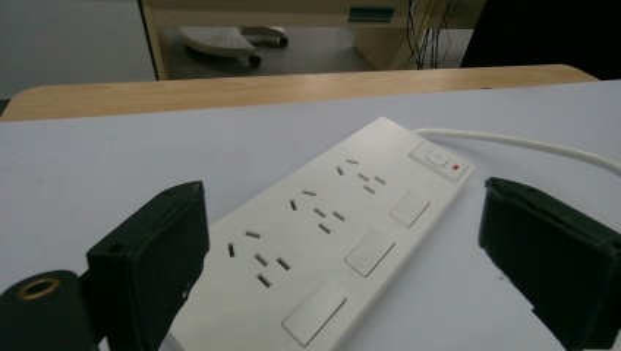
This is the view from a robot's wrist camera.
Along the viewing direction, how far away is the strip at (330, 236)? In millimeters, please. approximately 171 mm
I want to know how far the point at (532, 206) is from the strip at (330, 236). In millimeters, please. approximately 107 mm
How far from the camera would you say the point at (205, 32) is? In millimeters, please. approximately 1587 mm
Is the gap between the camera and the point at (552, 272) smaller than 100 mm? yes
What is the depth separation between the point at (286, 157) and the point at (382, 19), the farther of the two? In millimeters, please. approximately 1141 mm
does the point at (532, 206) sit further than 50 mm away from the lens yes
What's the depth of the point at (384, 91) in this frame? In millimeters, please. approximately 394 mm
